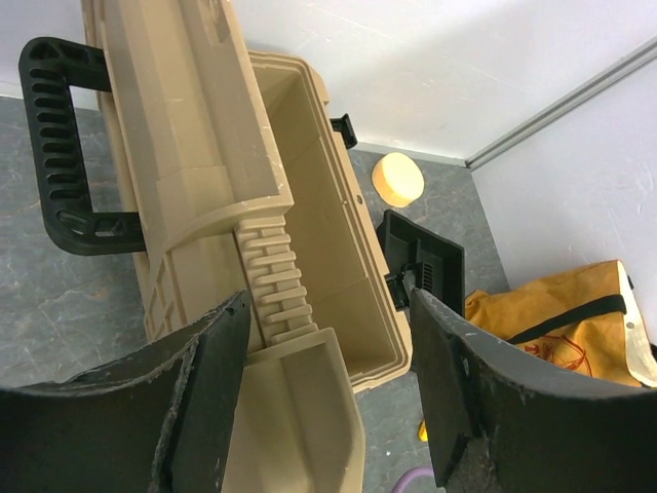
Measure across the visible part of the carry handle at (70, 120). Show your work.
True size ≈ 14.0 cm
Edges: (52, 37), (99, 255)
Size in the image = √((99 − 52)² + (255 − 37)²) = 223 px
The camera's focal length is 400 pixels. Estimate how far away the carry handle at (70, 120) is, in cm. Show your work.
Depth = focal length × true size / size in the image = 400 × 14.0 / 223 = 25.1 cm
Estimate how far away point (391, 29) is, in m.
0.58
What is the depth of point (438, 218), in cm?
89.6
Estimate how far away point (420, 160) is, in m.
0.93
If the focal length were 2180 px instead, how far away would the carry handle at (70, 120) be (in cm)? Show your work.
Depth = focal length × true size / size in the image = 2180 × 14.0 / 223 = 136.9 cm
